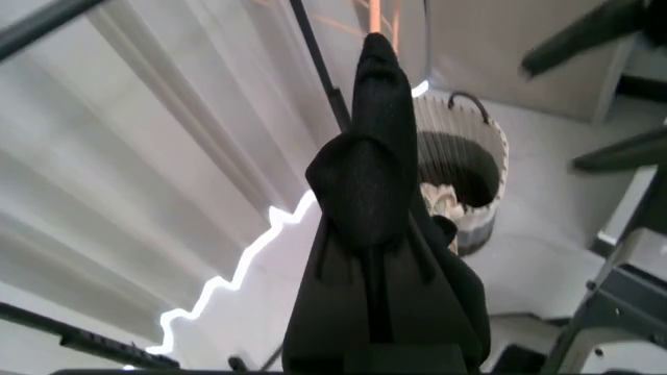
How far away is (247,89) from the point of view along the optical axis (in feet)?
3.536

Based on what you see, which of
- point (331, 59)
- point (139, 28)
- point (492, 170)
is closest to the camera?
point (139, 28)

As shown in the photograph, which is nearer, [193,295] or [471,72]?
[193,295]

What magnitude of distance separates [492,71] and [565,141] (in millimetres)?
451

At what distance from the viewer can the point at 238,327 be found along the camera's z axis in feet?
4.282

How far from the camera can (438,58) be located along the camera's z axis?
1.729m

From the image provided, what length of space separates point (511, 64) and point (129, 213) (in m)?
1.610

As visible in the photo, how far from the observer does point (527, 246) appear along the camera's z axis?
3.859 feet

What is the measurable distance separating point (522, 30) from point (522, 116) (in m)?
0.369

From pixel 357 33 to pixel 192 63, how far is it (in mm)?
655

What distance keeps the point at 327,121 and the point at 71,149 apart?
85.4 centimetres

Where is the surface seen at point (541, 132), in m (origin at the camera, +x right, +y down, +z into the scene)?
(0.920, -0.247, 1.453)

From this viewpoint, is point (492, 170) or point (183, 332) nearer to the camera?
point (492, 170)

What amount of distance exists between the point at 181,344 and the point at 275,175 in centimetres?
75.4

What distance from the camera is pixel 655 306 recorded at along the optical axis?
343 mm

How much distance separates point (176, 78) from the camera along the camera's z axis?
92.5 cm

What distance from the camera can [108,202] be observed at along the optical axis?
95.1 cm

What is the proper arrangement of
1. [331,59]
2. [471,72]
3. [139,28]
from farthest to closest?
[471,72] → [331,59] → [139,28]

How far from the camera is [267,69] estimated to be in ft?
3.563

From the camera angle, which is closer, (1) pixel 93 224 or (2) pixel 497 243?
(1) pixel 93 224

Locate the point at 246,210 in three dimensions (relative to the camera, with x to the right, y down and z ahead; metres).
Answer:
(-0.315, 0.082, 1.293)

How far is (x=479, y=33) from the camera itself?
149.6cm

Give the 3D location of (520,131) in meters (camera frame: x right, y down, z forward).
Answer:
(0.848, -0.257, 1.488)
